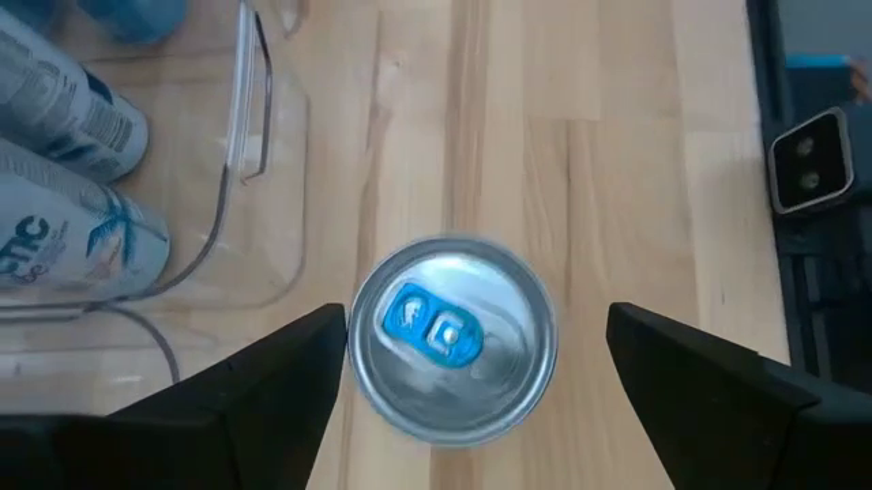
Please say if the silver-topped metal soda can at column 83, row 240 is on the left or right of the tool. Left.
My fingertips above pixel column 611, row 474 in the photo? Yes.
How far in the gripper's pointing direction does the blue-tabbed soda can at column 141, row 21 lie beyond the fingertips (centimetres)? 21.2 centimetres.
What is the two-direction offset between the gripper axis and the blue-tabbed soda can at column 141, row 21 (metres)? 0.200 metres left / 0.097 metres up.
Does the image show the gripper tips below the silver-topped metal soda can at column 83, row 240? Yes.
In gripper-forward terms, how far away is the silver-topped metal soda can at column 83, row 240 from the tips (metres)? 0.081 metres.
